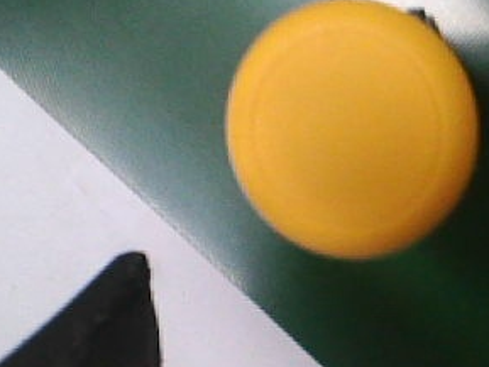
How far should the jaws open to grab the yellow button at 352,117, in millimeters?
Best guess: 38 mm.
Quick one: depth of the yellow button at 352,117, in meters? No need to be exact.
Close to 0.12 m.
